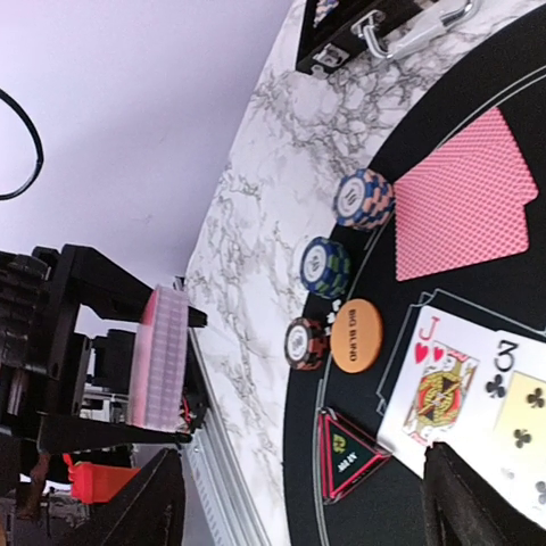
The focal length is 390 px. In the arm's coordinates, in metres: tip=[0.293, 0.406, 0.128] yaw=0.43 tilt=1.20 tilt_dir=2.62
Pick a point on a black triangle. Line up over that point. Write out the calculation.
Black triangle: at (350, 457)
Spot straight below the gripper: (508, 435)
Offset right in the picture ≈ -0.105 m
Offset up in the picture ≈ -0.008 m
Picture right, in the arm's axes = (cos(yaw), sin(yaw)) = (cos(0.43), sin(0.43)) = (0.909, 0.417)
Picture up, in the arm's axes = (-sin(yaw), cos(yaw)) = (-0.417, 0.909)
Move = offset right × picture right + offset up × picture up = -0.105 × (0.909, 0.417) + (-0.008) × (-0.417, 0.909) = (-0.092, -0.051) m
Goal = tip + move = (0.293, 0.406) + (-0.092, -0.051) = (0.201, 0.355) m
Length of the move = √((-0.092)² + (-0.051)²) = 0.105 m
Lined up before the move (within 0.02 m)? 0.105 ≥ 0.02, so no
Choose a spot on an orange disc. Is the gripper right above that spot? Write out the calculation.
Orange disc: at (356, 341)
Spot straight below the gripper: (508, 435)
Offset right in the picture ≈ -0.098 m
Offset up in the picture ≈ 0.067 m
Picture right, in the arm's axes = (cos(yaw), sin(yaw)) = (cos(0.43), sin(0.43)) = (0.909, 0.417)
Picture up, in the arm's axes = (-sin(yaw), cos(yaw)) = (-0.417, 0.909)
Move = offset right × picture right + offset up × picture up = -0.098 × (0.909, 0.417) + 0.067 × (-0.417, 0.909) = (-0.117, 0.020) m
Goal = tip + move = (0.293, 0.406) + (-0.117, 0.020) = (0.176, 0.426) m
Length of the move = √((-0.117)² + 0.020²) = 0.119 m
Lined up (within 0.02 m)? 0.119 ≥ 0.02, so no
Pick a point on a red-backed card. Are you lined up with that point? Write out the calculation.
Red-backed card: at (462, 199)
Spot straight below the gripper: (508, 435)
Offset right in the picture ≈ -0.003 m
Offset up in the picture ≈ 0.126 m
Picture right, in the arm's axes = (cos(yaw), sin(yaw)) = (cos(0.43), sin(0.43)) = (0.909, 0.417)
Picture up, in the arm's axes = (-sin(yaw), cos(yaw)) = (-0.417, 0.909)
Move = offset right × picture right + offset up × picture up = -0.003 × (0.909, 0.417) + 0.126 × (-0.417, 0.909) = (-0.055, 0.113) m
Goal = tip + move = (0.293, 0.406) + (-0.055, 0.113) = (0.238, 0.519) m
Length of the move = √((-0.055)² + 0.113²) = 0.126 m
Lined up (within 0.02 m)? 0.126 ≥ 0.02, so no
